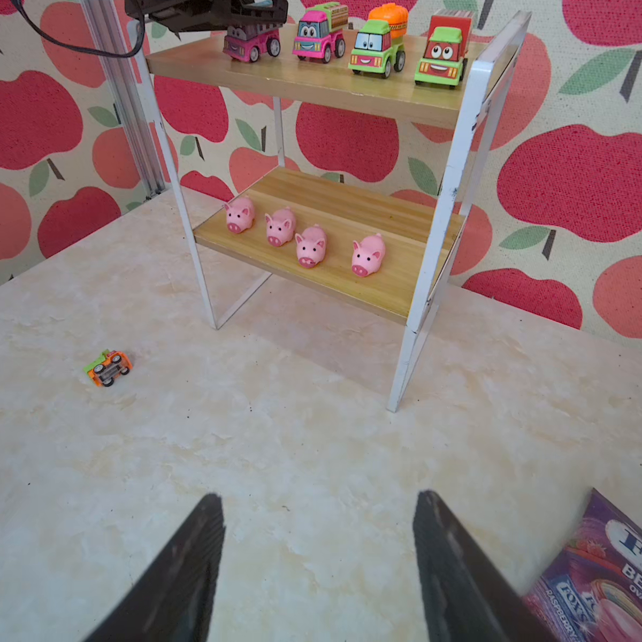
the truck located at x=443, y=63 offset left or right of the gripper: 86 millimetres to the right
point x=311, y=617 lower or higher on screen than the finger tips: lower
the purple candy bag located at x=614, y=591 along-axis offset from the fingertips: 106 millimetres
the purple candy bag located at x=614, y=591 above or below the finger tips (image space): below
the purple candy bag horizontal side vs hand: right
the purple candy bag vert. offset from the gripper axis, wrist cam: 254 millimetres down
